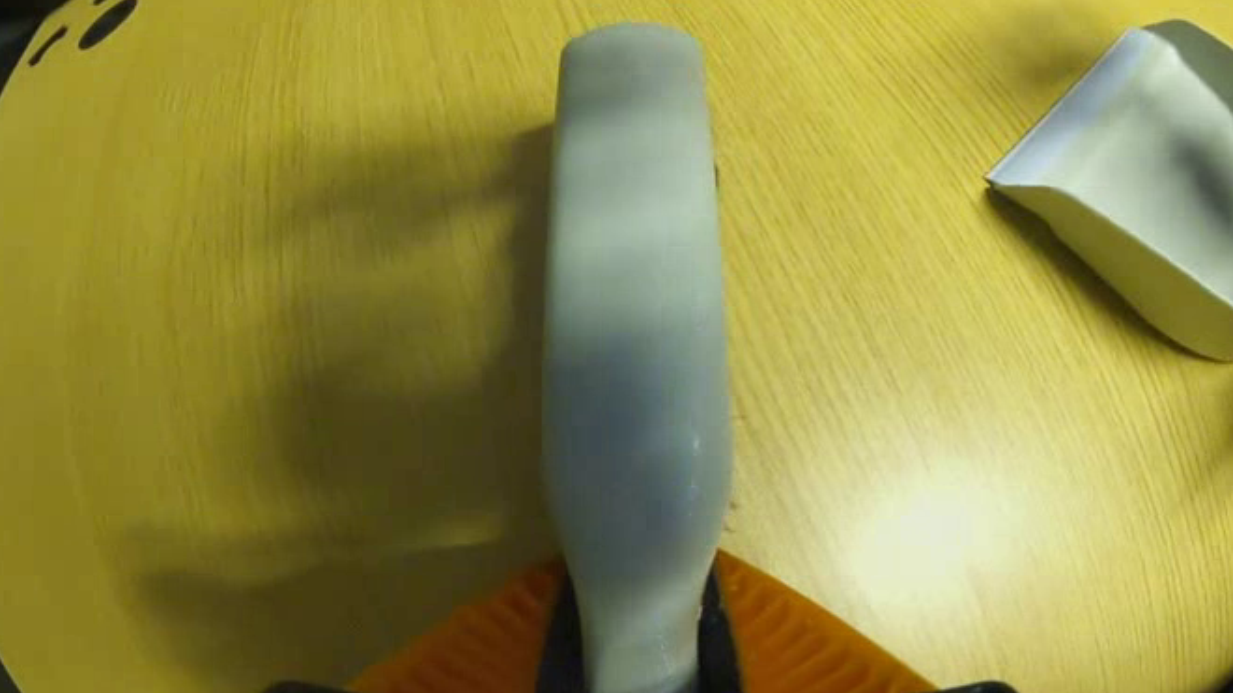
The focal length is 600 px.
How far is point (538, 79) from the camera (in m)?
0.182
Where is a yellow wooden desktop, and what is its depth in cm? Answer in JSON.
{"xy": [277, 329], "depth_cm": 16.1}
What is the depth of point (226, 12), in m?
0.217
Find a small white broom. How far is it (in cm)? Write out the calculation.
Pixel: (632, 329)
Endpoints: (546, 493), (727, 493)
Apparent size = 727 - 546 = 181 px
Physical size ≈ 3.5 cm
Depth = focal length * physical size / apparent size = 600 * 3.5 / 181 = 11.6 cm
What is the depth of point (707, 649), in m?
0.098
